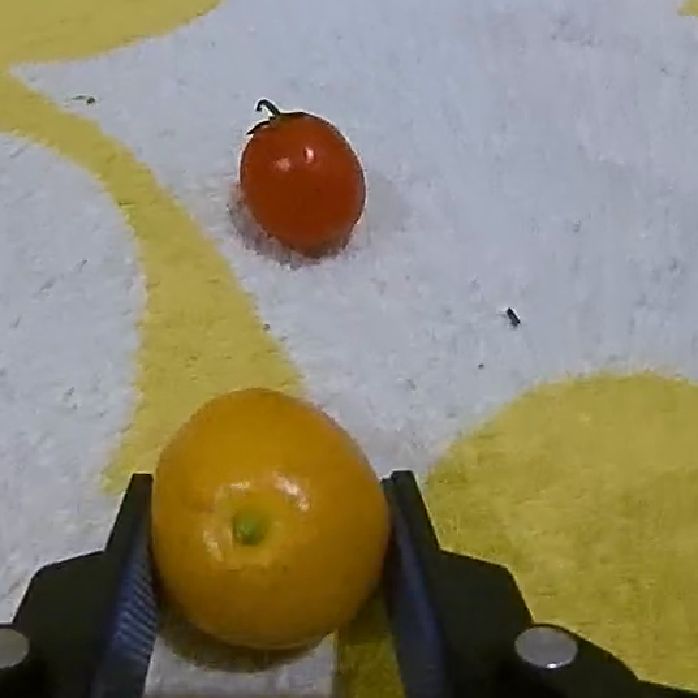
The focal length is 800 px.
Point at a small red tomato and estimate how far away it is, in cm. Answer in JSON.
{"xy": [297, 176], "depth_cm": 15.8}
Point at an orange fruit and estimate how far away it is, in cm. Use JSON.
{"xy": [268, 516], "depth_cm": 9.3}
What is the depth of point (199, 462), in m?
0.10
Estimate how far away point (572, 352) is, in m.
0.15
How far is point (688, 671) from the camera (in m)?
0.11
